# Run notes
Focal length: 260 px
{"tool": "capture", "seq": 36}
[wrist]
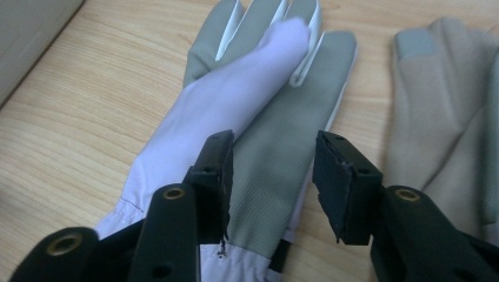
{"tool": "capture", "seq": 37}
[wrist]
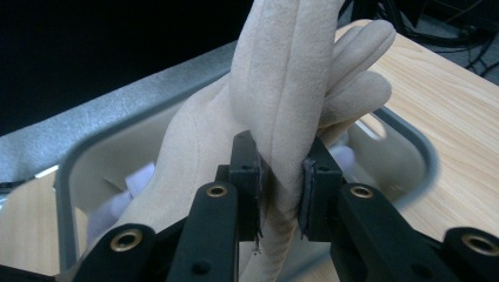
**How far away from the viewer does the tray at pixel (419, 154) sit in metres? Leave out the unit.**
0.188

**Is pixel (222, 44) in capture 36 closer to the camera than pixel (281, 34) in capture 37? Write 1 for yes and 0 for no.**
0

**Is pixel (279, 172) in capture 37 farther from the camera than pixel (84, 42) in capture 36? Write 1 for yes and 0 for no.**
0

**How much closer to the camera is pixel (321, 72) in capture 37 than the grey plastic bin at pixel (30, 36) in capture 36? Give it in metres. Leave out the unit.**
0.146

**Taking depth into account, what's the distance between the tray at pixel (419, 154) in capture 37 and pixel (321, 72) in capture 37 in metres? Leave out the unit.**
0.154

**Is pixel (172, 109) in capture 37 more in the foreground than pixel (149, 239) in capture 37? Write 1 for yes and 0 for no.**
0

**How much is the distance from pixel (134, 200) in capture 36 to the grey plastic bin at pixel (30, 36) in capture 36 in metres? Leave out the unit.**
0.205

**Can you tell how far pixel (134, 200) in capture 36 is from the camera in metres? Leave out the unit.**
0.132

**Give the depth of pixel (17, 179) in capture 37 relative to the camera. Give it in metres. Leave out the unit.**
1.241

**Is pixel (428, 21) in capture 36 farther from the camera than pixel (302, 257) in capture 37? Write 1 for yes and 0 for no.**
0

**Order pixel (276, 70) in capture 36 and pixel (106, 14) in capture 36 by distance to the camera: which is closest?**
pixel (276, 70) in capture 36

